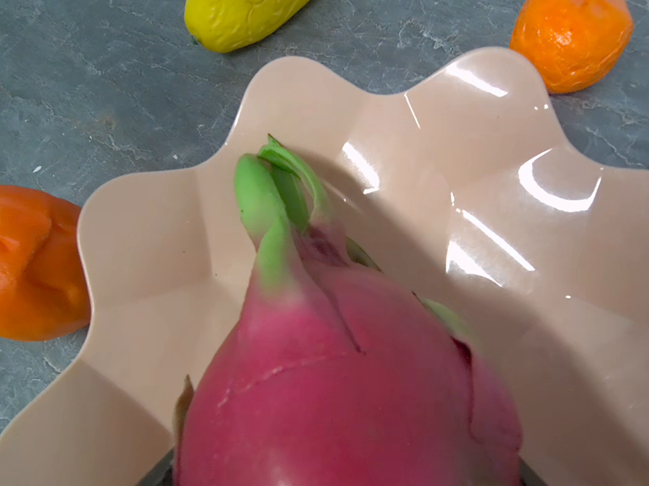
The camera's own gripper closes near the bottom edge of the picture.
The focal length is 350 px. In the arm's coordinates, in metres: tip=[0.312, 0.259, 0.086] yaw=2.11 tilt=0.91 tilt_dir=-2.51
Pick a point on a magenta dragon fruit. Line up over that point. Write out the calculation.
Magenta dragon fruit: at (347, 427)
Where the gripper would land: (337, 467)
Error right in the image ≈ 0.007 m
Error up in the image ≈ 0.008 m
Image right, in the arm's axes = (cos(yaw), sin(yaw)) = (cos(2.11), sin(2.11)) = (-0.513, 0.858)
Image up, in the arm's axes = (-sin(yaw), cos(yaw)) = (-0.858, -0.513)
Move = error right · image right + error up · image up = 0.007 · (-0.513, 0.858) + 0.008 · (-0.858, -0.513) = (-0.010, 0.002) m
Target = tip + move = (0.312, 0.259) + (-0.010, 0.002) = (0.302, 0.261) m
Length of the move = √((-0.010)² + 0.002²) = 0.010 m
Lined up before moving (within 0.02 m)? 0.010 < 0.02, so yes
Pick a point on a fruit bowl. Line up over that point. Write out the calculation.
Fruit bowl: at (604, 272)
Where the gripper would land: (337, 467)
Error right in the image ≈ 0.102 m
Error up in the image ≈ 0.061 m
Image right, in the arm's axes = (cos(yaw), sin(yaw)) = (cos(2.11), sin(2.11)) = (-0.513, 0.858)
Image up, in the arm's axes = (-sin(yaw), cos(yaw)) = (-0.858, -0.513)
Move = error right · image right + error up · image up = 0.102 · (-0.513, 0.858) + 0.061 · (-0.858, -0.513) = (-0.105, 0.056) m
Target = tip + move = (0.312, 0.259) + (-0.105, 0.056) = (0.207, 0.315) m
Length of the move = √((-0.105)² + 0.056²) = 0.119 m
Lined up before moving (within 0.02 m)? 0.119 ≥ 0.02, so no
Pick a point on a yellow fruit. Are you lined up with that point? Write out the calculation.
Yellow fruit: at (242, 0)
Where the gripper would land: (337, 467)
Error right in the image ≈ -0.066 m
Error up in the image ≈ 0.258 m
Image right, in the arm's axes = (cos(yaw), sin(yaw)) = (cos(2.11), sin(2.11)) = (-0.513, 0.858)
Image up, in the arm's axes = (-sin(yaw), cos(yaw)) = (-0.858, -0.513)
Move = error right · image right + error up · image up = -0.066 · (-0.513, 0.858) + 0.258 · (-0.858, -0.513) = (-0.188, -0.189) m
Target = tip + move = (0.312, 0.259) + (-0.188, -0.189) = (0.124, 0.070) m
Length of the move = √((-0.188)² + (-0.189)²) = 0.267 m
Lined up (within 0.02 m)? 0.267 ≥ 0.02, so no
